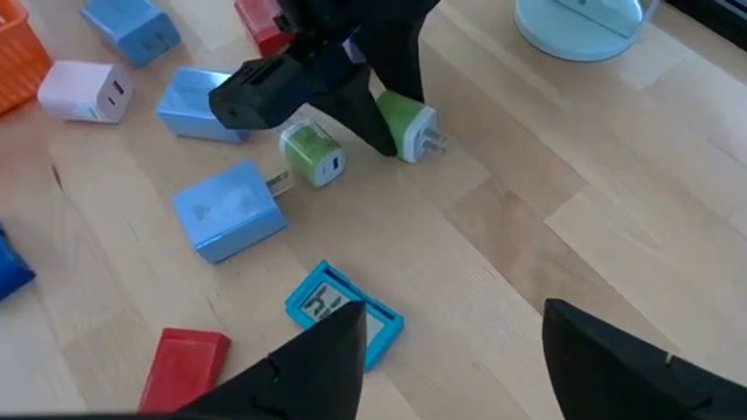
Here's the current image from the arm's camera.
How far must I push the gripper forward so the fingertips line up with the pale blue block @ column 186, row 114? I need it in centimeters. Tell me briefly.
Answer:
Around 22.3 cm forward.
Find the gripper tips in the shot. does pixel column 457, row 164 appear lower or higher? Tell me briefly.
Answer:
Pixel column 457, row 164 is higher in the shot.
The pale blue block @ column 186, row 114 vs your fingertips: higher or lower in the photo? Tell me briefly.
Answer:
In the photo, the pale blue block @ column 186, row 114 appears higher than the fingertips.
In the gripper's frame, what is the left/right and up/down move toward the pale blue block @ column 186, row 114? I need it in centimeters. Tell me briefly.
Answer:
Move the gripper 17.0 cm left and 3.1 cm up.
